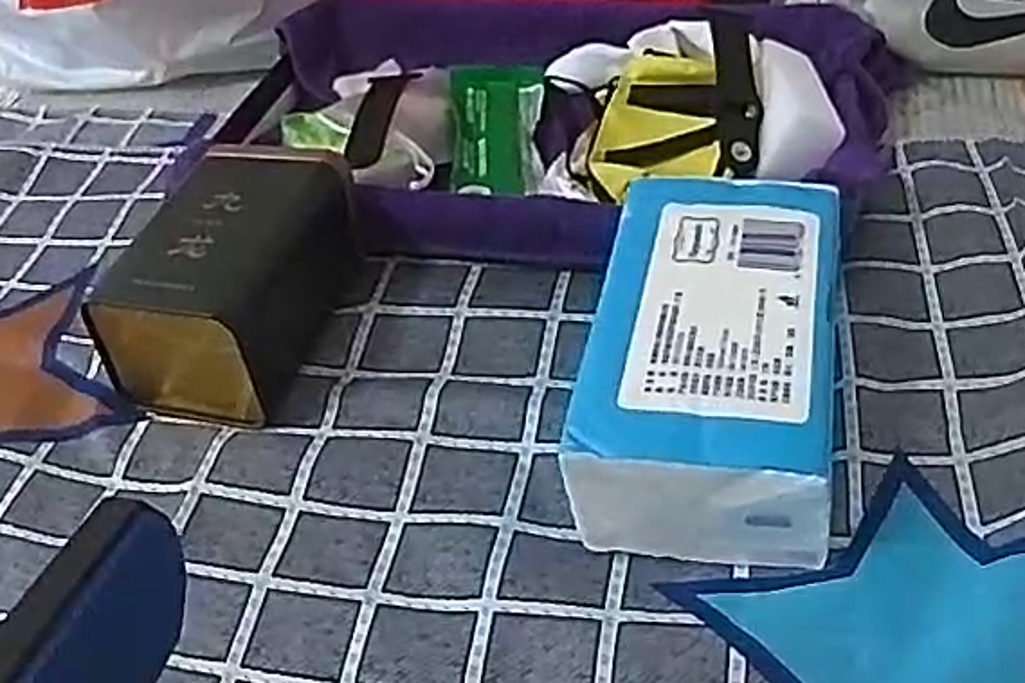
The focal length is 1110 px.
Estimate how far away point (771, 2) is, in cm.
70.2
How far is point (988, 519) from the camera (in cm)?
38.2
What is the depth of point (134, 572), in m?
0.10
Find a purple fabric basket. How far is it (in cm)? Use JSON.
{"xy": [352, 29], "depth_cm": 68.5}
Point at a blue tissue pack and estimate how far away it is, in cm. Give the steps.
Pixel: (701, 418)
Edges: (582, 362), (835, 377)
Size in the image = √((835 - 582)² + (377 - 362)²) = 253 px
Actual size ≈ 8.8 cm
Depth = focal length × actual size / size in the image = 1110 × 8.8 / 253 = 38.6 cm
